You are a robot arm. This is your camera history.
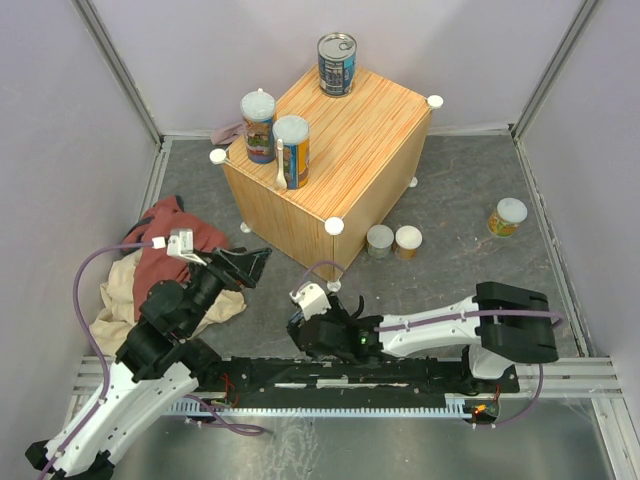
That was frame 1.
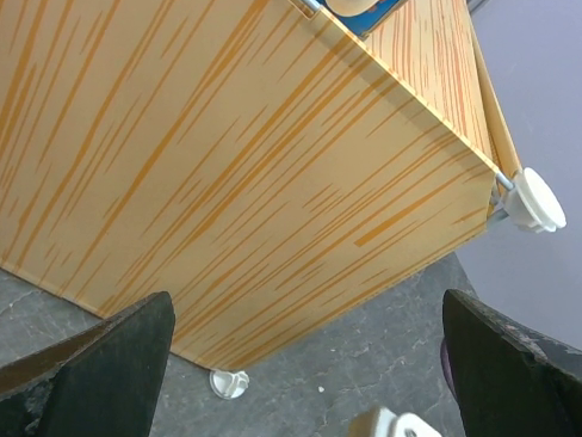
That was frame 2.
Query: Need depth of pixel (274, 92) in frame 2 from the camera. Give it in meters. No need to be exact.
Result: It's about 0.22 m away.
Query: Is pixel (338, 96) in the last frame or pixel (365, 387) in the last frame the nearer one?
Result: Going with pixel (338, 96) in the last frame.
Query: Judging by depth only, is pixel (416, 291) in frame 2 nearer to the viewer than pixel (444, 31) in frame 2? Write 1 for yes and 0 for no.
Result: 0
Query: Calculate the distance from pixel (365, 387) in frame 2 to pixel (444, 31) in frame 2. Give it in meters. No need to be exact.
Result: Best guess: 0.38 m.
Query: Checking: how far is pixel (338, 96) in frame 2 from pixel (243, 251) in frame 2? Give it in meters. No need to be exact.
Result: Best guess: 0.12 m.
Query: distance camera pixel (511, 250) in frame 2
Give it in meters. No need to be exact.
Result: I'd estimate 0.85 m.
